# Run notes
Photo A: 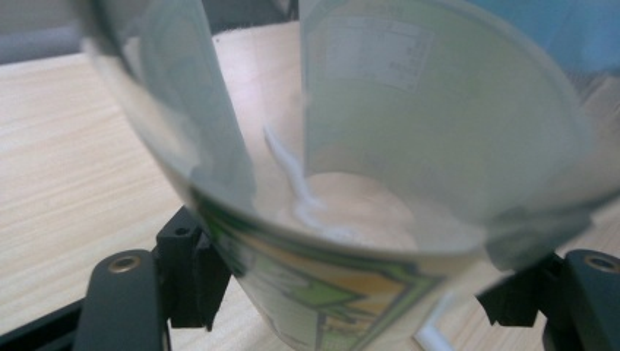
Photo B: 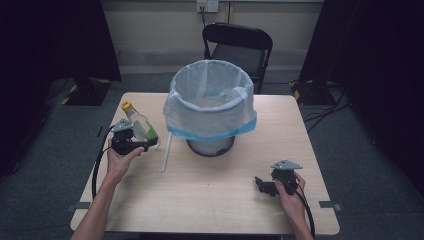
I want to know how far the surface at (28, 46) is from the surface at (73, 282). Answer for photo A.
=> Roughly 1402 millimetres
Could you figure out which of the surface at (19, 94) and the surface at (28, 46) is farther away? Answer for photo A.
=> The surface at (28, 46)
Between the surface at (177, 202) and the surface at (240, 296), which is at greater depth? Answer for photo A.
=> The surface at (177, 202)
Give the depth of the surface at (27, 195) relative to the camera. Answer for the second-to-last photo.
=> Roughly 197 millimetres
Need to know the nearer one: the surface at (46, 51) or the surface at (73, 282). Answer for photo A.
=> The surface at (73, 282)
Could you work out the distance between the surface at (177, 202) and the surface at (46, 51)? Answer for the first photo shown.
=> Roughly 1396 millimetres
